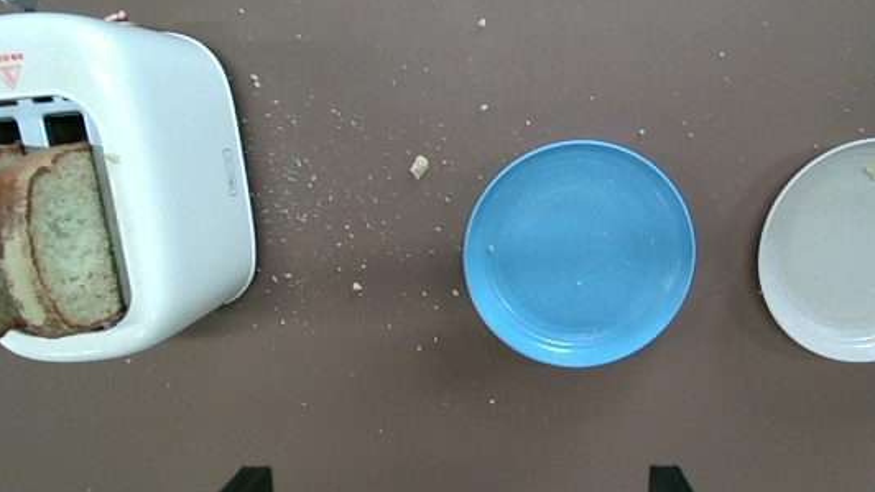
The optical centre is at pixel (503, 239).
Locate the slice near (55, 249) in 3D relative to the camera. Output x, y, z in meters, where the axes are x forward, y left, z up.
(0.351, 0.250, -0.006)

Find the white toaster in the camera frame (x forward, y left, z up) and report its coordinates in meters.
(0.380, 0.268, 0.096)

